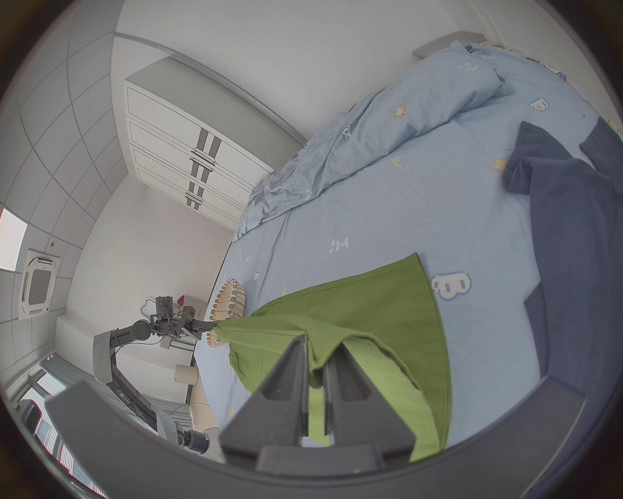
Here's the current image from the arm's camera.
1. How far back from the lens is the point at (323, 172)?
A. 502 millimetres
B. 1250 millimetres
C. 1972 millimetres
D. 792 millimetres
A.
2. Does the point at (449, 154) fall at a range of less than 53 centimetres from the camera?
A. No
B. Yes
B.
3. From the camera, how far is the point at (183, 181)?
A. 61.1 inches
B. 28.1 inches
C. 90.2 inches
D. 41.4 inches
A.
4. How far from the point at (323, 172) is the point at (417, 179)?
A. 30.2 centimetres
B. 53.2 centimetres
A.
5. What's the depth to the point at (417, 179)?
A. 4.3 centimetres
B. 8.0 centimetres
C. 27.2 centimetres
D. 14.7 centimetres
C.
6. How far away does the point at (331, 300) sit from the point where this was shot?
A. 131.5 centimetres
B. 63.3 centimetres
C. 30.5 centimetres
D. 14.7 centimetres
C.
